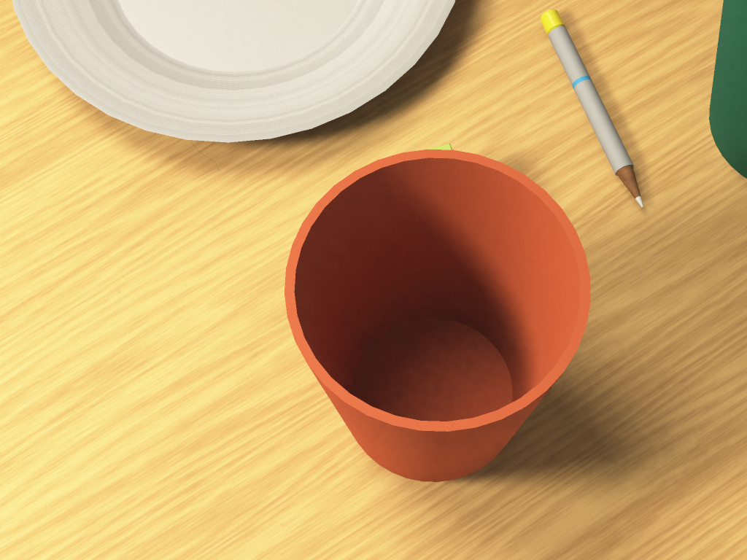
- viewer distance to the pen at (591, 101) (centimeters): 58.0
- the cup at (436, 306) distance to camera (centimeters): 54.3
- pixel (260, 444)/pixel (290, 298) closer to camera: pixel (290, 298)
- distance the cup at (436, 306) to the pen at (591, 101) (centimeters): 10.6
- pixel (710, 201) depth (centimeters): 57.1
- straight-line distance pixel (710, 201) to pixel (161, 426) (centimeters): 22.2
- pixel (520, 181)/pixel (161, 426) closer to camera: pixel (520, 181)
- viewer distance to pixel (279, 305) (centimeters): 55.8
